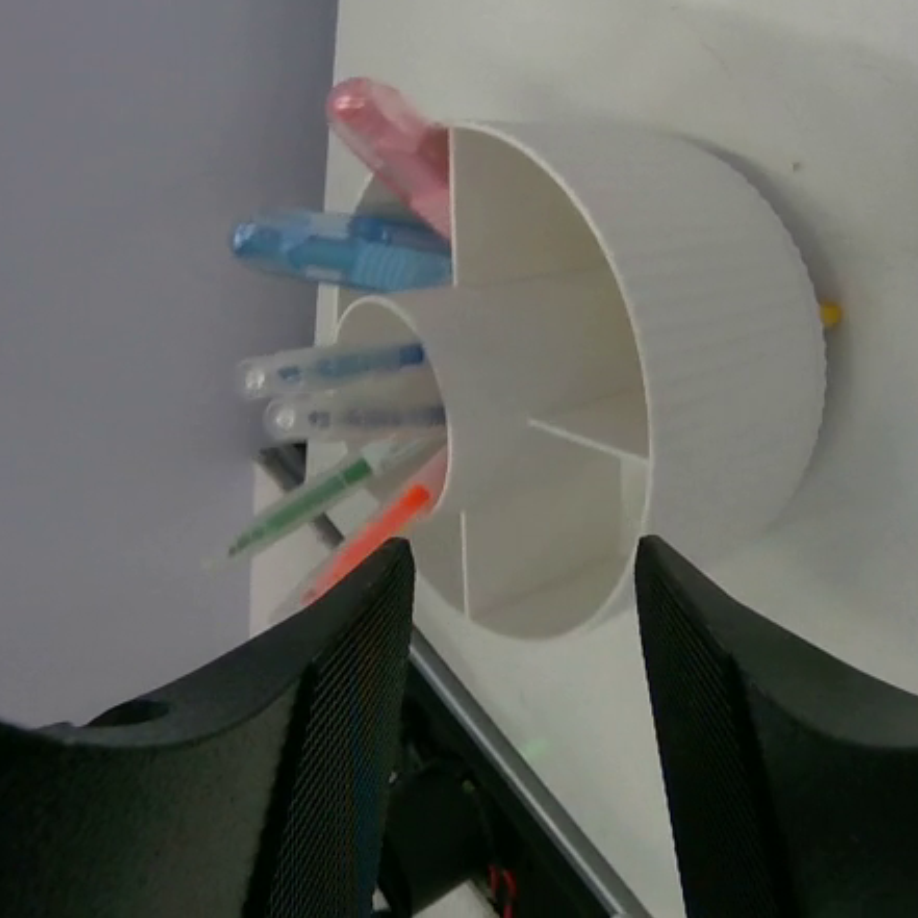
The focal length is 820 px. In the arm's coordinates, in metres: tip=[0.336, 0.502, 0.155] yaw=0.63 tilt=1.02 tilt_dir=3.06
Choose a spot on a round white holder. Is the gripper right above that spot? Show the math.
Round white holder: at (667, 271)
Where the gripper would land: (908, 411)
Gap right in the picture: about -0.020 m
Gap up in the picture: about 0.043 m
Picture right, in the arm's axes = (cos(yaw), sin(yaw)) = (cos(0.63), sin(0.63)) = (0.808, 0.589)
Picture up, in the arm's axes = (-sin(yaw), cos(yaw)) = (-0.589, 0.808)
Move = gap right * picture right + gap up * picture up = -0.020 * (0.808, 0.589) + 0.043 * (-0.589, 0.808) = (-0.041, 0.023) m
Goal = tip + move = (0.336, 0.502) + (-0.041, 0.023) = (0.295, 0.525) m
Length of the move = sqrt((-0.041)^2 + 0.023^2) = 0.047 m
Lined up (within 0.02 m)? 0.047 >= 0.02, so no
